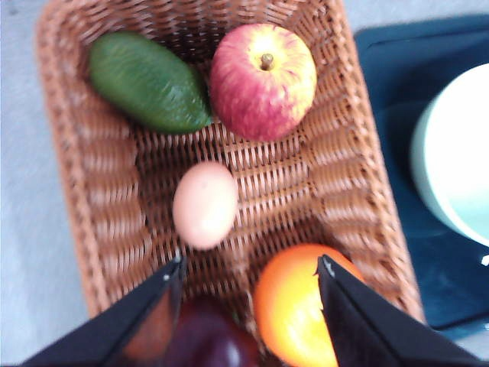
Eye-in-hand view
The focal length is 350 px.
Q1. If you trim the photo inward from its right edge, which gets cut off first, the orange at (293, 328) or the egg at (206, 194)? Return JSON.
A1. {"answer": "the orange"}

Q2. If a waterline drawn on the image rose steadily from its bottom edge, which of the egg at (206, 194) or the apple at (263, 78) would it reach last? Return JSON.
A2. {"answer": "the apple"}

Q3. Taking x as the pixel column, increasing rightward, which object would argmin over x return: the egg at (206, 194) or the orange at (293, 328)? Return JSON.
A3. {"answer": "the egg"}

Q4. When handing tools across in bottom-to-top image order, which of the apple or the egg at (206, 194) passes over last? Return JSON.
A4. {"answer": "the apple"}

